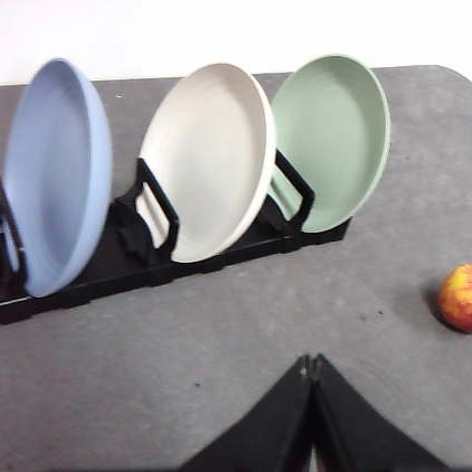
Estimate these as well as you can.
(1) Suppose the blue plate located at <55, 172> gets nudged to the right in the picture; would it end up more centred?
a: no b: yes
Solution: b
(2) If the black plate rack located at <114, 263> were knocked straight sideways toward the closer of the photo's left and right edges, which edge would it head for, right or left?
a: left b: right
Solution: a
